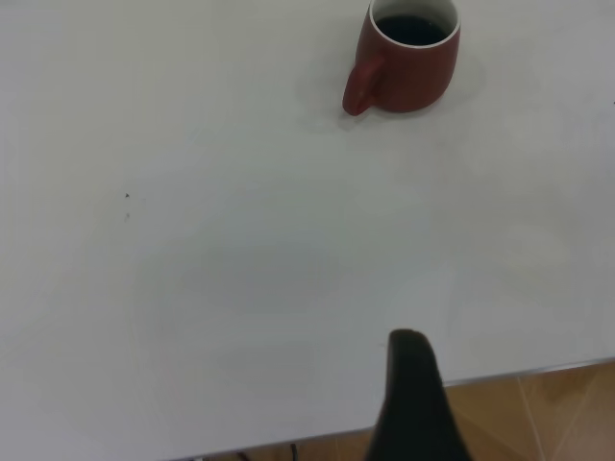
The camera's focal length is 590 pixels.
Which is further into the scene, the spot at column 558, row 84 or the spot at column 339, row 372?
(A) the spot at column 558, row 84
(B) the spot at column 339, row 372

(A)

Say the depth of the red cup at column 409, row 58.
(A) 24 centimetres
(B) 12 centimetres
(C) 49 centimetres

(C)

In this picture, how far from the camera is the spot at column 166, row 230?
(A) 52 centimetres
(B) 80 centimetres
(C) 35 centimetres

(A)

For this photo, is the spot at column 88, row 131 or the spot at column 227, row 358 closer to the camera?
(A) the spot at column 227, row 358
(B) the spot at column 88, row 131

(A)

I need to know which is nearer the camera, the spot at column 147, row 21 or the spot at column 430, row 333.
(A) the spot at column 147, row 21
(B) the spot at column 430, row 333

(B)

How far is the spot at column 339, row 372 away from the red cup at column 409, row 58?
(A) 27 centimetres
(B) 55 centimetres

(A)

